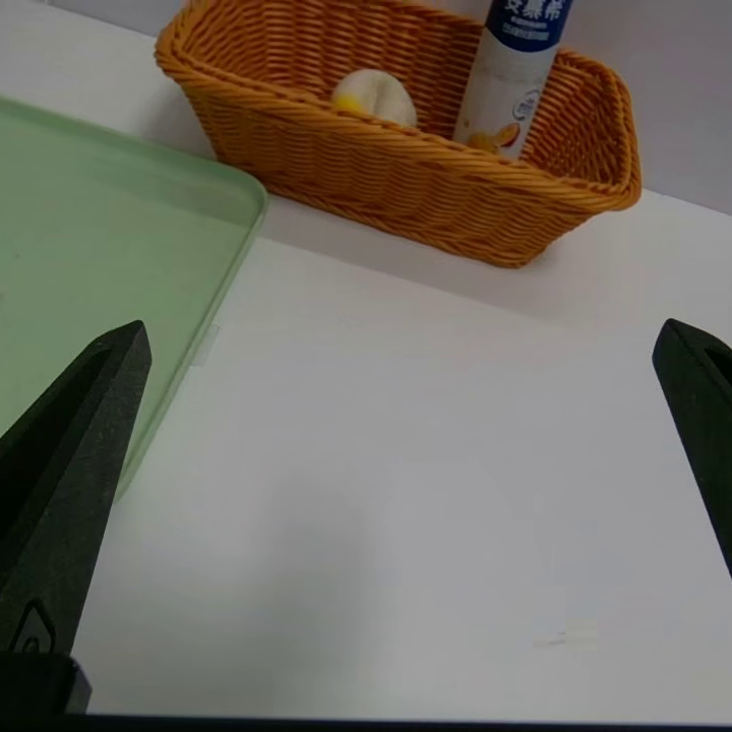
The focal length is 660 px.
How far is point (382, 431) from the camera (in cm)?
34.1
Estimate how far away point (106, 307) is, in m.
0.351
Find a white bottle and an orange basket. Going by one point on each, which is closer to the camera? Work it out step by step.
White bottle: at (521, 77), depth ≈ 41.5 cm
Orange basket: at (258, 57), depth ≈ 50.0 cm
Comparison: 41.5 < 50.0
Closer: white bottle
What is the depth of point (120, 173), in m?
0.426
